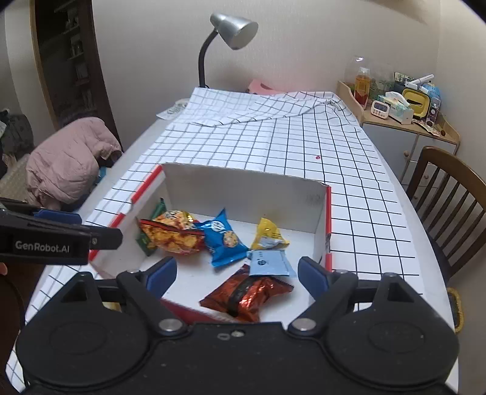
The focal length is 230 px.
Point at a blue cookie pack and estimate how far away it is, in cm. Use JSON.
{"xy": [223, 243], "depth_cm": 33.1}
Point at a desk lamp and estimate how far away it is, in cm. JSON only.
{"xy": [237, 30], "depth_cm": 59.1}
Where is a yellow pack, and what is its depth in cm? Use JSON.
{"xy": [269, 236], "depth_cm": 34.4}
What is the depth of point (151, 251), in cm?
36.0
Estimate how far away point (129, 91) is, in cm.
104.1
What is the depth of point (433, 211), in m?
0.72
